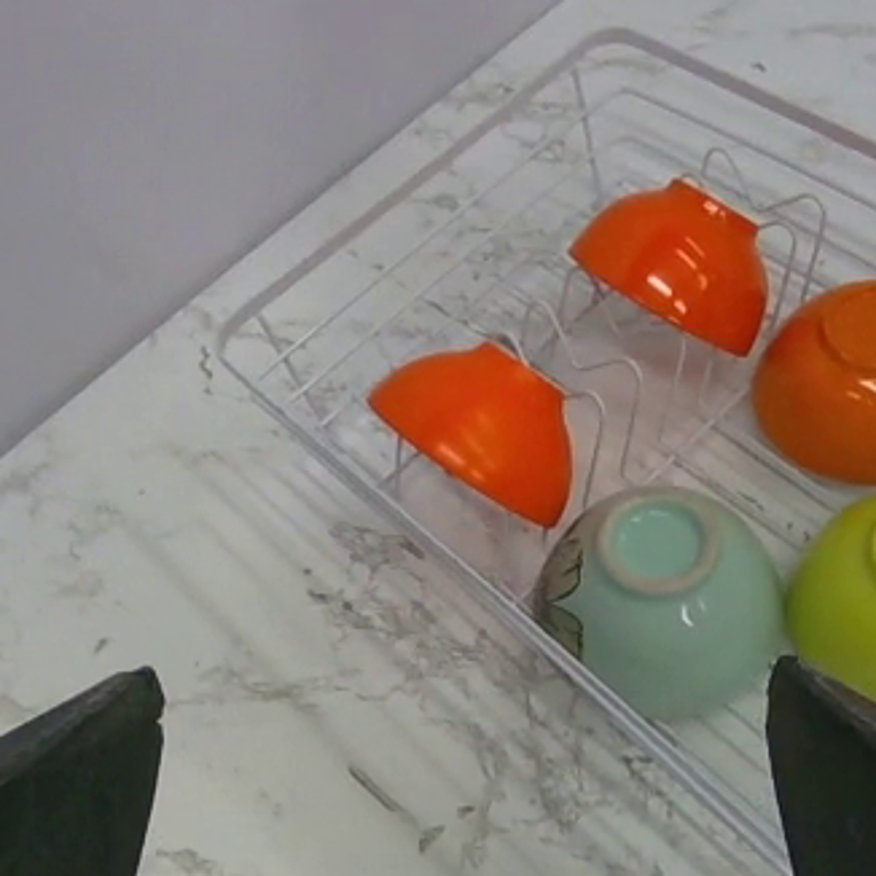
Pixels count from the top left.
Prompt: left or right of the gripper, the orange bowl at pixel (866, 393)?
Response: Right

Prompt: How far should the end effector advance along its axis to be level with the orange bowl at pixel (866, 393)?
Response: ~303 millimetres

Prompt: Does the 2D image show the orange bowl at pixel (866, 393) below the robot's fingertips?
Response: No

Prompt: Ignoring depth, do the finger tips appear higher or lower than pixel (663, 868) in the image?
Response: Higher

